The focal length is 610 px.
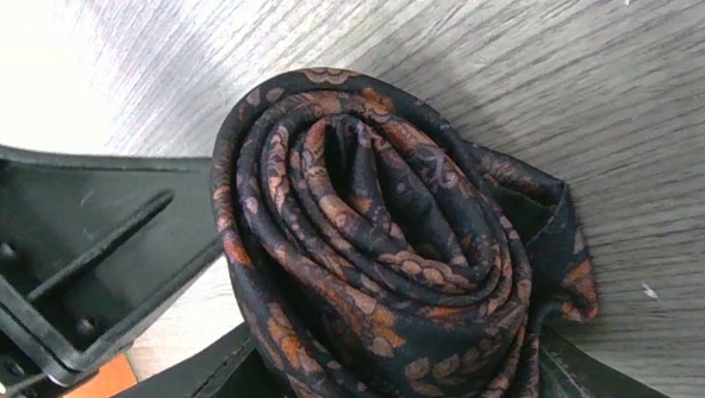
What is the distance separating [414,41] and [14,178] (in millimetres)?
127

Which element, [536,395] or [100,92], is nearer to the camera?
[536,395]

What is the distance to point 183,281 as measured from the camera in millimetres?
180

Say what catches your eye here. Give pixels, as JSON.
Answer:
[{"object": "black-orange paisley tie", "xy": [388, 279]}]

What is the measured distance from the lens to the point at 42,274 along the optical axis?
0.591 ft

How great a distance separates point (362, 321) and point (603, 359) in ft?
0.17

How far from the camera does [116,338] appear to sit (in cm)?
17.3

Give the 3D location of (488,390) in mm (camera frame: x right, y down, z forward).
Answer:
(24, 34, 102)

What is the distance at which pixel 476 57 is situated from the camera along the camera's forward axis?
0.371 feet

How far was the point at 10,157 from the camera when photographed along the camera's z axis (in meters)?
0.18

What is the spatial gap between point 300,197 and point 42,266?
0.362 ft

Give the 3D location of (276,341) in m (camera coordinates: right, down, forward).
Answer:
(-0.012, 0.024, 0.099)

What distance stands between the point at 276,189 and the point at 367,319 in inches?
1.09

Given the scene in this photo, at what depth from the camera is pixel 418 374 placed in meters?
0.10

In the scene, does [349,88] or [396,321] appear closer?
[396,321]

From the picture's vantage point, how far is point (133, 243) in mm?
184

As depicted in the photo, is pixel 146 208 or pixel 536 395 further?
pixel 146 208

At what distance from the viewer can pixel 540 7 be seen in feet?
0.33
